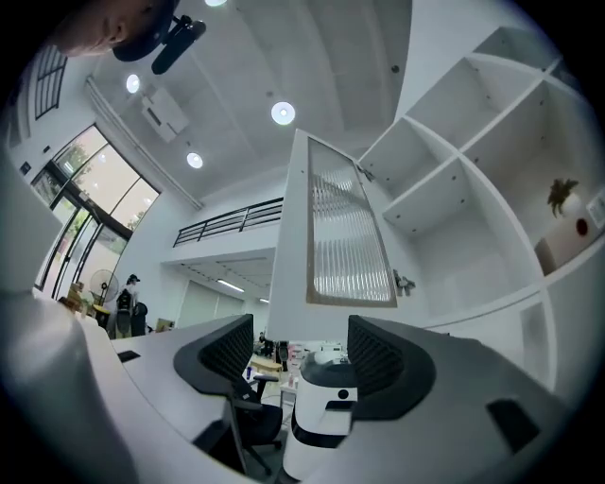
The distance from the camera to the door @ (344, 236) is 10.6 inches.
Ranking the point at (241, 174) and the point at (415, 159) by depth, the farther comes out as the point at (241, 174).
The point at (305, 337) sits 6.0 inches from the camera.
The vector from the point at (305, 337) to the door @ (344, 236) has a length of 7.5 inches.
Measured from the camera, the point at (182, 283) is 156.9 inches away.
